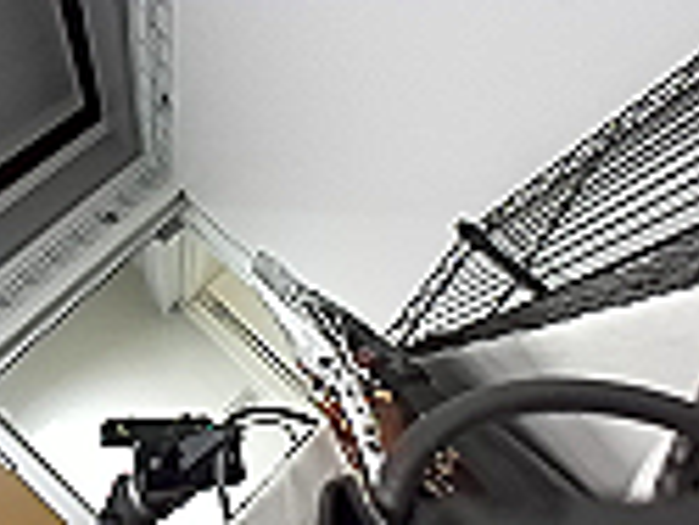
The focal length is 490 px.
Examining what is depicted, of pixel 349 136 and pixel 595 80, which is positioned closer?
pixel 595 80

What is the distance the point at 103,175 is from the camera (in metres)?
1.59

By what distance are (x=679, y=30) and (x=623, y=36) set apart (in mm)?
53

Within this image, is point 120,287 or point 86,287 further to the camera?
point 120,287

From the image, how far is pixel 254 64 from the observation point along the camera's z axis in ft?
3.33

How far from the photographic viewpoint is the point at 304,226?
4.417 feet

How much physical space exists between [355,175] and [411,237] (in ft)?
0.59

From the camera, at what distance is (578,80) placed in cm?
65.7

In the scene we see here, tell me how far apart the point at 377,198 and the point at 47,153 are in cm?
125.5

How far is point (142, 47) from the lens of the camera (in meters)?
1.18

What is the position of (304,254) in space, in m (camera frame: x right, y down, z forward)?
(-0.137, -0.025, 1.459)

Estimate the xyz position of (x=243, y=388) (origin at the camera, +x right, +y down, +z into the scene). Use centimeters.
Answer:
(-66.0, 77.9, 296.2)

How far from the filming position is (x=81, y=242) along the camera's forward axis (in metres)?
1.52

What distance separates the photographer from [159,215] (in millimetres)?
1661

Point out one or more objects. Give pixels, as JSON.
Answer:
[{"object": "shelf grid", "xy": [623, 198]}]

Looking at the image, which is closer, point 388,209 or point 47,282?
point 388,209

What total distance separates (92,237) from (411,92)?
121.4 cm

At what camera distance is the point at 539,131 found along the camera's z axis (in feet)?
2.42
